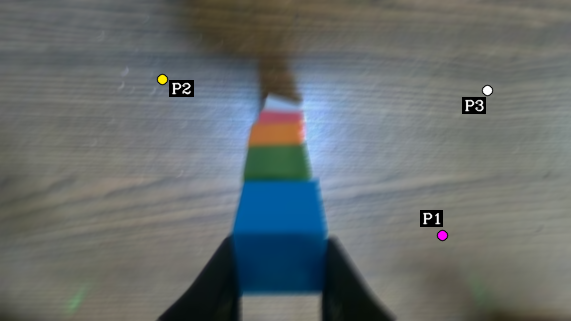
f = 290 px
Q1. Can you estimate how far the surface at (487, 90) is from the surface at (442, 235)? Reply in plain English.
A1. About 132mm, straight-line.

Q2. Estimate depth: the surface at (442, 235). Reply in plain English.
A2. Looks like 263mm.

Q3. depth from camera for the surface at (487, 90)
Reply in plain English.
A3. The depth is 201mm.

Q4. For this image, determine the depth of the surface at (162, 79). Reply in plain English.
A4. The camera is 191mm from the surface at (162, 79).

